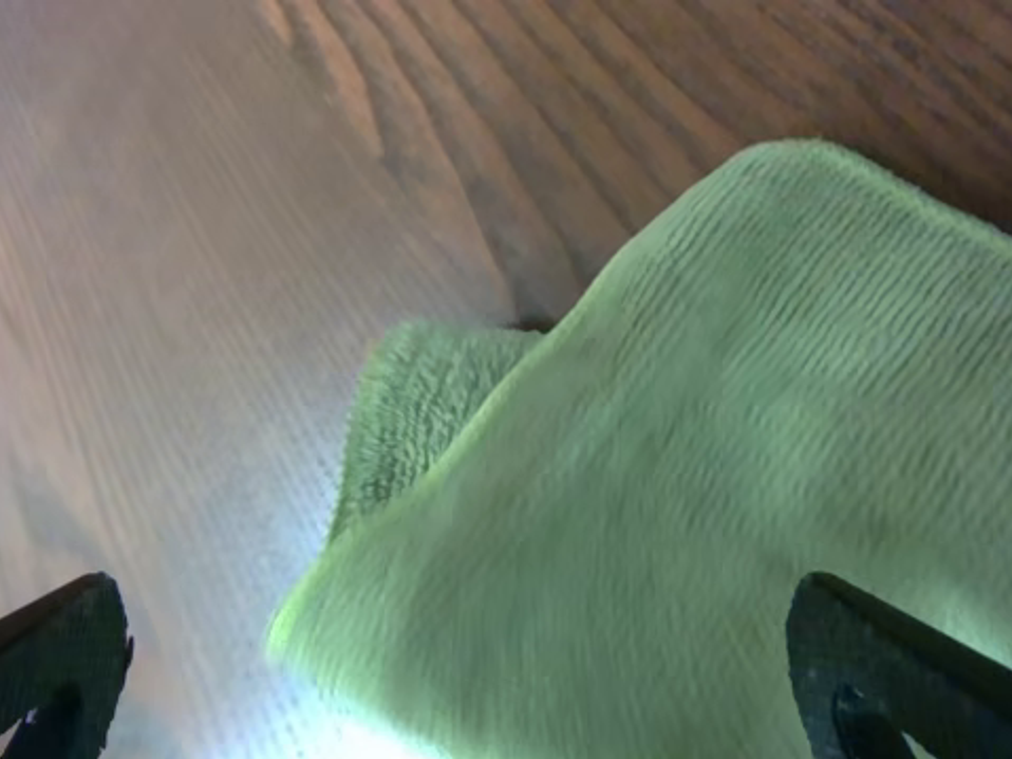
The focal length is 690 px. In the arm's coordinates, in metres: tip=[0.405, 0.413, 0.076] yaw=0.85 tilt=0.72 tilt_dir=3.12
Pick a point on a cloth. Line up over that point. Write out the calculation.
Cloth: pixel (820, 392)
Where the gripper would land: (570, 572)
Error right in the image: about 0.046 m
Error up in the image: about 0.037 m
Image right, in the arm's axes = (cos(yaw), sin(yaw)) = (cos(0.85), sin(0.85)) = (0.660, 0.751)
Image up, in the arm's axes = (-sin(yaw), cos(yaw)) = (-0.751, 0.660)
Move = error right * image right + error up * image up = 0.046 * (0.660, 0.751) + 0.037 * (-0.751, 0.660) = (0.003, 0.059) m
Target = tip + move = (0.405, 0.413) + (0.003, 0.059) = (0.408, 0.472) m
Length of the move = sqrt(0.003^2 + 0.059^2) = 0.059 m
Already lined up (within 0.02 m)? 0.059 >= 0.02, so no
